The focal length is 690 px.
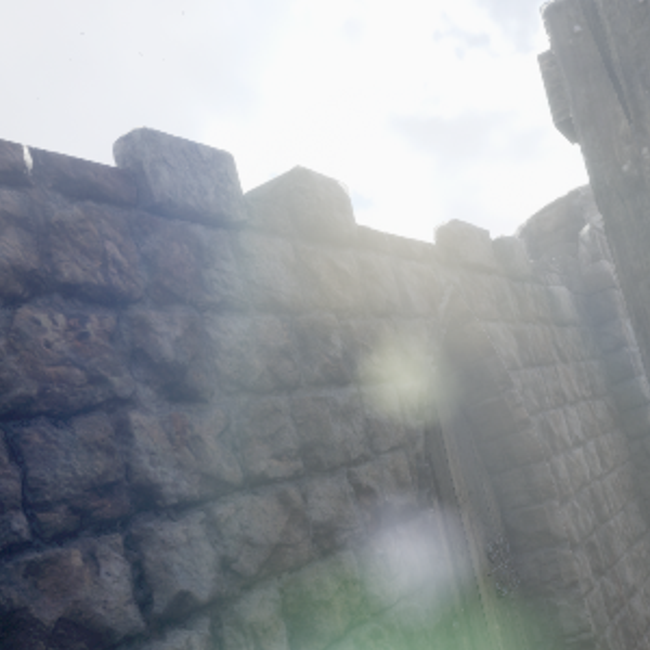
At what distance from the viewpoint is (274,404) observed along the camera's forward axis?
3.36 m

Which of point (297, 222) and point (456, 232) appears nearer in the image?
point (297, 222)

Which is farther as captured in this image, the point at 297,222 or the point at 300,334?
the point at 297,222

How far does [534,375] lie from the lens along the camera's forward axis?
6.13 meters

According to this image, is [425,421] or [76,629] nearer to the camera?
[76,629]

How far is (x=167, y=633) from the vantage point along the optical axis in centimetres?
247

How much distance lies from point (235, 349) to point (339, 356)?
2.55 ft

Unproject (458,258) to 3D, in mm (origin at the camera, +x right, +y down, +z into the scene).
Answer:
(1061, -484, 5501)

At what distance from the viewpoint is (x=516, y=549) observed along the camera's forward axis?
17.9 feet

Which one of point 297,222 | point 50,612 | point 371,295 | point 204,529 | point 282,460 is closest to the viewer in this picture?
point 50,612

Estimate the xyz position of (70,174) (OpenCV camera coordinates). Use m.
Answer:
(-0.93, -0.53, 2.91)

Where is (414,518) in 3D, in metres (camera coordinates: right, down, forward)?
(0.54, 1.16, 3.98)

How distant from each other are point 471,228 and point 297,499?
10.4 ft

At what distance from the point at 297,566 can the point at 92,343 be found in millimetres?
1324

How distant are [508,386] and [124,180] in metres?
3.53

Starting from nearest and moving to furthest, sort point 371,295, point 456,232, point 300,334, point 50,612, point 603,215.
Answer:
point 603,215 → point 50,612 → point 300,334 → point 371,295 → point 456,232

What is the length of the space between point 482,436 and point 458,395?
42cm

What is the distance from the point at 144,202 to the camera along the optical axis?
124 inches

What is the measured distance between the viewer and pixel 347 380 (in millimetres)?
3879

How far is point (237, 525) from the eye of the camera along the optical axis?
115 inches

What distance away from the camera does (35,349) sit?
8.31 ft

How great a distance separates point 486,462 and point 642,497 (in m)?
3.17

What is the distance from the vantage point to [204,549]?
2.76 metres
